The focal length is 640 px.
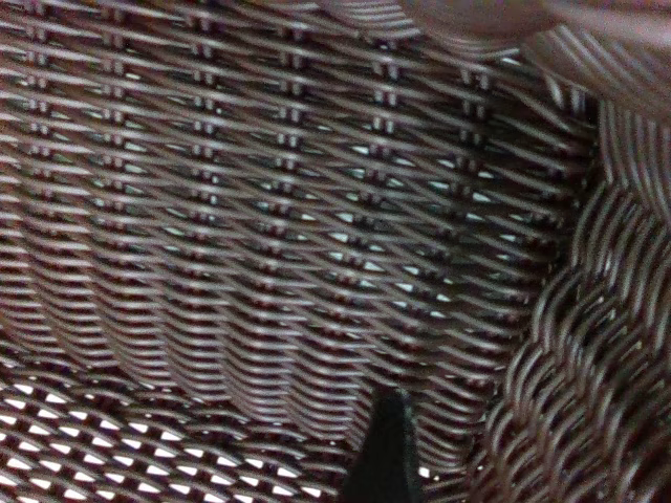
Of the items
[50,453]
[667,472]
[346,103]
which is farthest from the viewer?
[50,453]

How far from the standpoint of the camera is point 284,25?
6.28 inches

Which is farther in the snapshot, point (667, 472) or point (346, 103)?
point (346, 103)

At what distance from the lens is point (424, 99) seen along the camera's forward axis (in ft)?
0.522

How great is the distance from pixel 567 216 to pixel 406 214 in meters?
0.042

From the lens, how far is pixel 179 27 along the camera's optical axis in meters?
0.167

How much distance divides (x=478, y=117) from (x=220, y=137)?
0.071 metres

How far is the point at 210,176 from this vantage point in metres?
0.188

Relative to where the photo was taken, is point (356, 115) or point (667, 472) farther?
point (356, 115)

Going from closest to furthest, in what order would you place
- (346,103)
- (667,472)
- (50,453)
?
(667,472) < (346,103) < (50,453)

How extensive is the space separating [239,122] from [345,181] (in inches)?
1.32

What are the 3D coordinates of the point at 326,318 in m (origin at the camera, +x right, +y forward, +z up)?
(-0.001, 0.200, -0.019)

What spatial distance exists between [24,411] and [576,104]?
0.214 meters

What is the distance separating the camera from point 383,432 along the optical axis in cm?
10.6

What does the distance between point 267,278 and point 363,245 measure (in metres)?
0.034

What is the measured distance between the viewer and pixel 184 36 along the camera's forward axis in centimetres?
16.8

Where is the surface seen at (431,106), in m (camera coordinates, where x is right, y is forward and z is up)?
(0.025, 0.159, 0.038)

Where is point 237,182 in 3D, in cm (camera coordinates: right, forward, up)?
(-2.7, 18.8, 2.2)

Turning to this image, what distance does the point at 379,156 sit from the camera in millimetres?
170

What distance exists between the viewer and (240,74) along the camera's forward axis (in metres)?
0.169

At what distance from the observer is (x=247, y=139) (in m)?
0.179

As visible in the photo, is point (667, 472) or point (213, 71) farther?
point (213, 71)
